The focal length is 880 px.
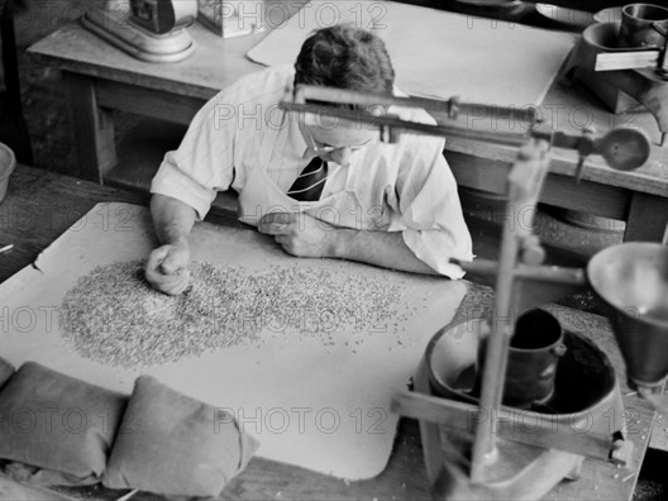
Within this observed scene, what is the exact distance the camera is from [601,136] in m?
1.31

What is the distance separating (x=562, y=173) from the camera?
104 inches

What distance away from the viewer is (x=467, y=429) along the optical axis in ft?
5.00

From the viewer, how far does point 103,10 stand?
10.8 ft

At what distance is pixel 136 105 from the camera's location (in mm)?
3152

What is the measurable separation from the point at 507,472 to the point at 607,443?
0.18m

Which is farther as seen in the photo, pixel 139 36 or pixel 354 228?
pixel 139 36

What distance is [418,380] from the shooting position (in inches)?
66.6

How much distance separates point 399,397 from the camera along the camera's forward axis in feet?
5.03

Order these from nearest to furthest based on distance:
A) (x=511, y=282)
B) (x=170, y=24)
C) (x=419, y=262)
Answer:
(x=511, y=282), (x=419, y=262), (x=170, y=24)

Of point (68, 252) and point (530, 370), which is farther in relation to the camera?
point (68, 252)

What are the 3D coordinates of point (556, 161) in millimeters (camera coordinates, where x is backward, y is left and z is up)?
(-2612, -661, 265)

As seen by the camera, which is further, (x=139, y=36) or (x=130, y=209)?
(x=139, y=36)

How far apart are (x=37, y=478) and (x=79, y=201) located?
3.38ft

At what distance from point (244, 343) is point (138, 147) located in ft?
6.48

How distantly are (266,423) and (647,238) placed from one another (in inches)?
57.8

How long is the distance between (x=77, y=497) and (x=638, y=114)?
2.08 meters

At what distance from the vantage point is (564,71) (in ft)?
9.99

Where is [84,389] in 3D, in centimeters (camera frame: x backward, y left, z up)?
(-167, 47, -26)

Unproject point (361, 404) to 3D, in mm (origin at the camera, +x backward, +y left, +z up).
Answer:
(-1798, -56, -315)

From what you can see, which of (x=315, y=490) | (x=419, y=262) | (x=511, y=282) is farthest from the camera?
(x=419, y=262)

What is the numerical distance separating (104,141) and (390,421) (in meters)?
2.00

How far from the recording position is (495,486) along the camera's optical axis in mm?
1479
